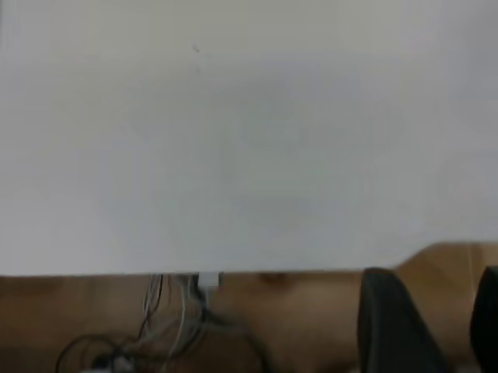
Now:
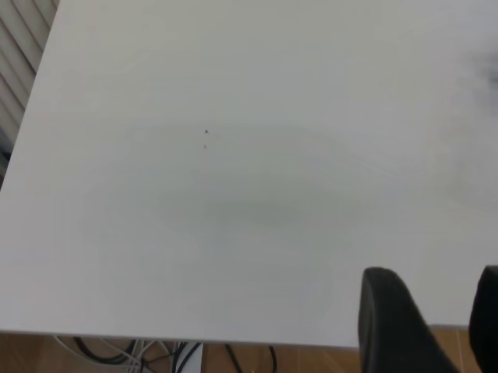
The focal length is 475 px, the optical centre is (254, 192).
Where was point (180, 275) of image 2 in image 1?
[185, 209]
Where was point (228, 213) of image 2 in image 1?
[227, 141]
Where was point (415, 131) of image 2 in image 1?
[424, 29]
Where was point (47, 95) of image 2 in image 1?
[18, 21]
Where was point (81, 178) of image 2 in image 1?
[70, 114]
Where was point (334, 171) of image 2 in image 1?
[337, 84]
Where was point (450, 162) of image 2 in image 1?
[462, 63]
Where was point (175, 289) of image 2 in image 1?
[182, 223]
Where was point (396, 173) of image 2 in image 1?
[403, 81]
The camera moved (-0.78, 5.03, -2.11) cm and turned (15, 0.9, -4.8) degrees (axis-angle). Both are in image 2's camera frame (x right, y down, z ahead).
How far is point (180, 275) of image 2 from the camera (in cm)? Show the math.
Match in image 1: (185, 209)
Lens distortion: small
With the camera's turn undone = (185, 209) rotated by (-15, -0.9, 4.8) degrees = (168, 331)
Parallax in y = 331 - 275 = 56 px
Pixels from centre = 331 - 192 = 139 px
Depth = (focal length · move down - pixels from centre · move ahead) / parallax = (475 · 5.03 - 139 · (-2.11)) / 56 = (2389.25 - (-293.29)) / 56 = 2682.54 / 56 = 47.9 cm
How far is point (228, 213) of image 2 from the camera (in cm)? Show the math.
Match in image 1: (227, 141)
Lens distortion: small
With the camera's turn undone = (227, 141) rotated by (-15, -0.9, 4.8) degrees = (218, 264)
Parallax in y = 264 - 213 = 51 px
Pixels from centre = 264 - 192 = 72 px
Depth = (focal length · move down - pixels from centre · move ahead) / parallax = (475 · 5.03 - 72 · (-2.11)) / 51 = (2389.25 - (-151.92)) / 51 = 2541.17 / 51 = 49.8 cm
